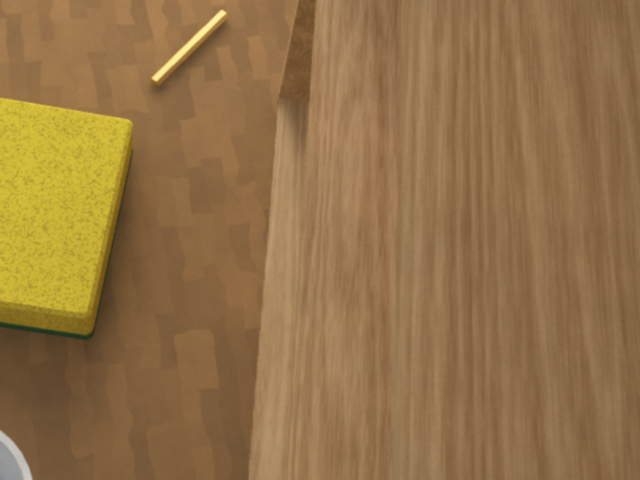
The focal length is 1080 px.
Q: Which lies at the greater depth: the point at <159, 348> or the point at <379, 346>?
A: The point at <159, 348>
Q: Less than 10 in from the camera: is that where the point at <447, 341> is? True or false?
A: True
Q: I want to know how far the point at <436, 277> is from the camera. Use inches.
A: ~7.5 in
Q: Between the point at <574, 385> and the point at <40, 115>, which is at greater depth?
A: The point at <40, 115>
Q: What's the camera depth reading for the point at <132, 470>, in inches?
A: ~20.5 in
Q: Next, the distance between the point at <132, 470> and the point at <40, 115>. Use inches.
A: ~7.4 in
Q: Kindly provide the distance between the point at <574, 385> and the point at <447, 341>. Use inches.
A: ~0.9 in
